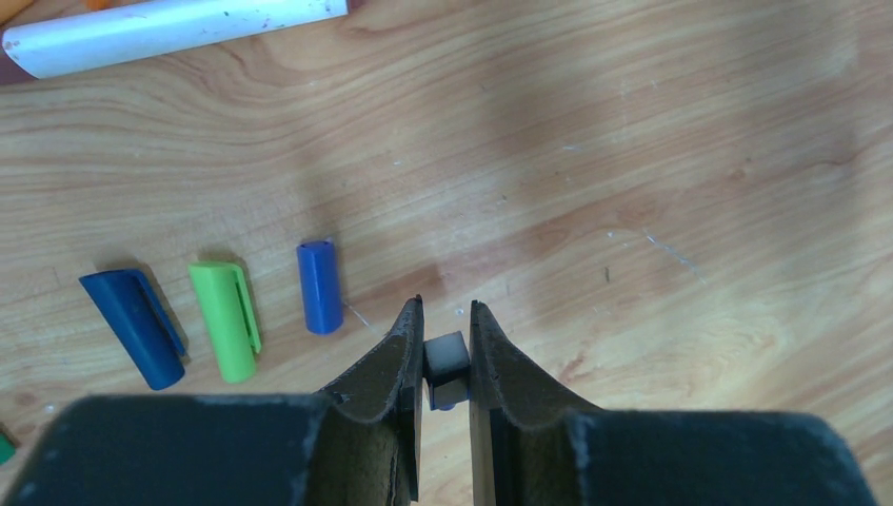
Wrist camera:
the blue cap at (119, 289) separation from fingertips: 0.10 meters
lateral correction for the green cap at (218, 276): left
